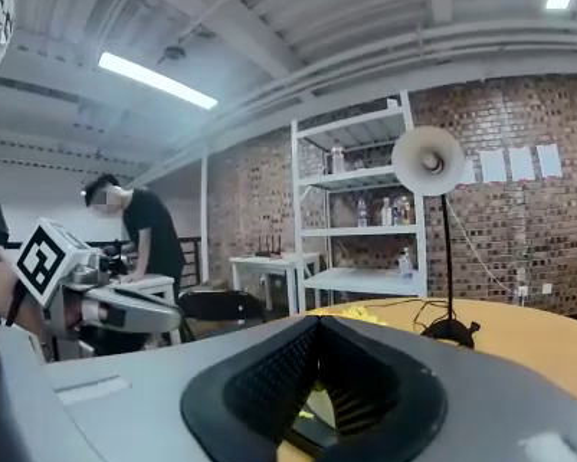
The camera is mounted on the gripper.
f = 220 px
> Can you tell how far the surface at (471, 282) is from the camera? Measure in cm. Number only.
152.4
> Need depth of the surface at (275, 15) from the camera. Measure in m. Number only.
1.471
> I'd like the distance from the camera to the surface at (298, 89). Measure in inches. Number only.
83.6
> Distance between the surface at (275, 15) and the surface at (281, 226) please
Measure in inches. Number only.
91.4
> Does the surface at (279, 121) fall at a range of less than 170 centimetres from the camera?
No.
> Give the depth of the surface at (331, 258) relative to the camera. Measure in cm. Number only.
229.5
